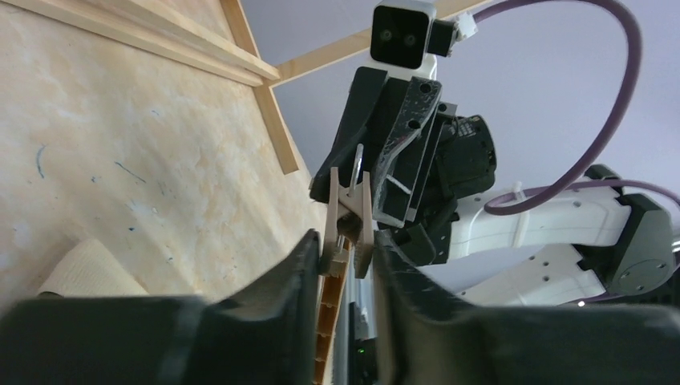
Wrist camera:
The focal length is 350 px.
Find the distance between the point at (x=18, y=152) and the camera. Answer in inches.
6.4 inches
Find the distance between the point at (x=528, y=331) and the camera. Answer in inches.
1.2 inches
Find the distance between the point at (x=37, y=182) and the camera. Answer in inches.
6.5 inches
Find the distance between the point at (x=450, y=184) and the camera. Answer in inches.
12.8 inches
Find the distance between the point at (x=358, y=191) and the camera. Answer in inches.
6.1 inches
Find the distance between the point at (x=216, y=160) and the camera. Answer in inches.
13.1 inches
